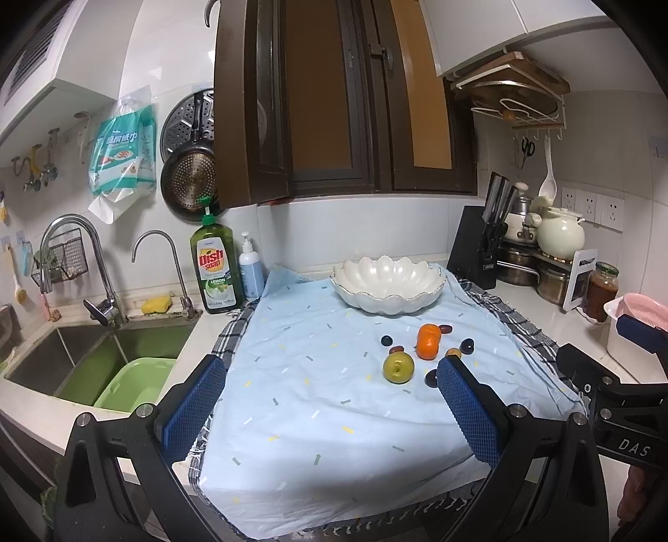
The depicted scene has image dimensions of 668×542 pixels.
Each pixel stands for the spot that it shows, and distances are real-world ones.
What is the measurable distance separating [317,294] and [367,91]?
676mm

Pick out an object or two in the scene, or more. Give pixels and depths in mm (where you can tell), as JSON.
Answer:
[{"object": "sink", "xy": [84, 359]}, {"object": "green basin", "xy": [134, 382], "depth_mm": 566}, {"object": "orange", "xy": [428, 342], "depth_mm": 393}, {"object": "apple", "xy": [399, 367], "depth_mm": 349}]

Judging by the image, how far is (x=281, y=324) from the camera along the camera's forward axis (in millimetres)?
546

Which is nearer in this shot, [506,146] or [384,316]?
[384,316]

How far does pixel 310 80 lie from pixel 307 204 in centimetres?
47.0

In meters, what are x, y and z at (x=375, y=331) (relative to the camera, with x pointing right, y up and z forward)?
(0.088, -0.096, 0.499)

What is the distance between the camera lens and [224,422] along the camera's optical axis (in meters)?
0.294

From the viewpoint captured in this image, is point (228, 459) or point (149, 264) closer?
point (228, 459)

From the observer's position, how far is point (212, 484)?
20.1 centimetres

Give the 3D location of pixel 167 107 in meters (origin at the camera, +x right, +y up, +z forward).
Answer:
(-0.467, 0.503, 0.489)

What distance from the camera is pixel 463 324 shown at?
0.482 m

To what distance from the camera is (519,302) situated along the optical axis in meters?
0.553

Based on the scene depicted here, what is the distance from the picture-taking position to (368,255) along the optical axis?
2.493 feet

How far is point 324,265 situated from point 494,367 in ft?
1.740

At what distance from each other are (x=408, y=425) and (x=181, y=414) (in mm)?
291

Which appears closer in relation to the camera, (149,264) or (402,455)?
(402,455)

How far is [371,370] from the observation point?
0.390 meters

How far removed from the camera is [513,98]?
0.385 m
